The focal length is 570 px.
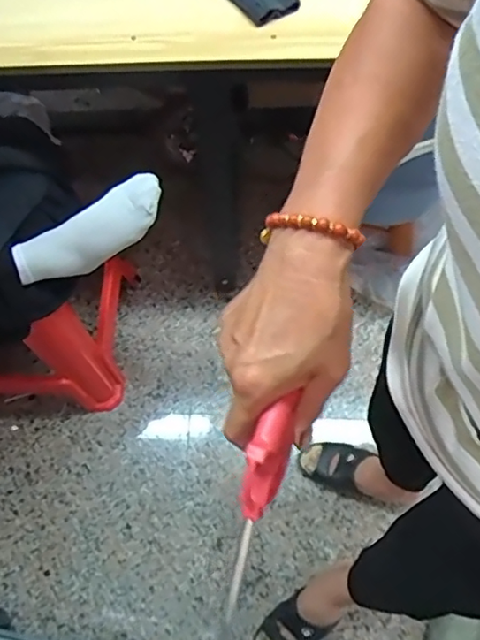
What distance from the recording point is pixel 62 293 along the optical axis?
0.916 m

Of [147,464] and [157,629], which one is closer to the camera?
[157,629]

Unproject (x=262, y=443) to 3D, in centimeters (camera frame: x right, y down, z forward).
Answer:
(1.3, 6.9, 32.5)

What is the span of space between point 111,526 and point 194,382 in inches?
13.70

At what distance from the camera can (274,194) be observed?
1528 mm

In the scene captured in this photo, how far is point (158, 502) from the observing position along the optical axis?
47.99 inches

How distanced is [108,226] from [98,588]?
2.439ft

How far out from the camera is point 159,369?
133.0cm

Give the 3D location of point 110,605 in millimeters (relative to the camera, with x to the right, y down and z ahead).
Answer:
(-256, 560, 1143)

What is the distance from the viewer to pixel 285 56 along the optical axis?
0.733 m

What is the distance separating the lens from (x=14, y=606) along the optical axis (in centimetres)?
114.5

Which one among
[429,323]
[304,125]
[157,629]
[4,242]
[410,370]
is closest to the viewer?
[429,323]

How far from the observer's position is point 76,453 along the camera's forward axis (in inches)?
49.77

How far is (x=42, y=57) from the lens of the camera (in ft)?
2.359

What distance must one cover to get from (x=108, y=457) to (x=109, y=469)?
0.088 ft

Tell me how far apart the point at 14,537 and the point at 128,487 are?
9.95 inches

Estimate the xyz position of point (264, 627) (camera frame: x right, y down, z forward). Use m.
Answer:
(0.046, 0.579, 1.114)

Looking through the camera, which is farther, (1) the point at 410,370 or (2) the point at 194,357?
(2) the point at 194,357

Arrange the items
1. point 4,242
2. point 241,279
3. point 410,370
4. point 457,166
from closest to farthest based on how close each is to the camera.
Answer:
point 457,166 < point 410,370 < point 4,242 < point 241,279

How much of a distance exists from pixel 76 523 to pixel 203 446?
1.004 ft

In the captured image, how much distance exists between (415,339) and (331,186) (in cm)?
16.3

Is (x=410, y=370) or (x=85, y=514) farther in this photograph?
(x=85, y=514)

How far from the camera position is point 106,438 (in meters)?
1.276
